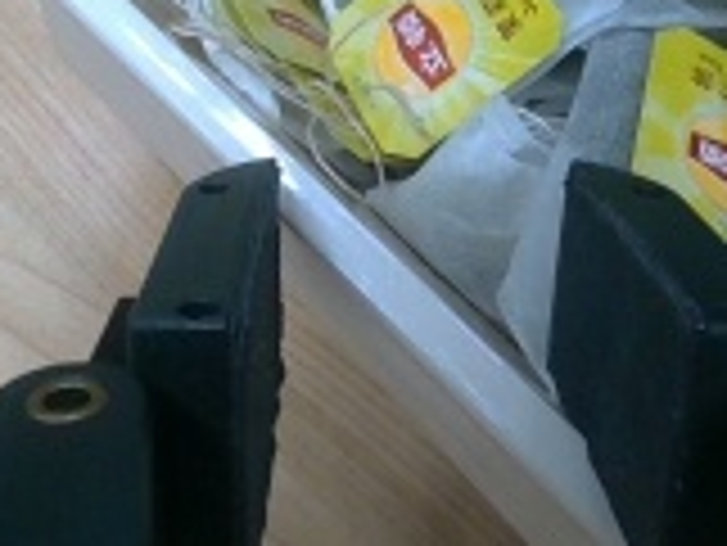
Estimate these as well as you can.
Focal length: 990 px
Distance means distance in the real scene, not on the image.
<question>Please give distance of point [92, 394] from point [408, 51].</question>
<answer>8.6 cm.</answer>
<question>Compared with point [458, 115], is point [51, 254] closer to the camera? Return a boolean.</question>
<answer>False</answer>
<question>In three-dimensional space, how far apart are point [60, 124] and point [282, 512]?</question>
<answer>8.5 cm.</answer>
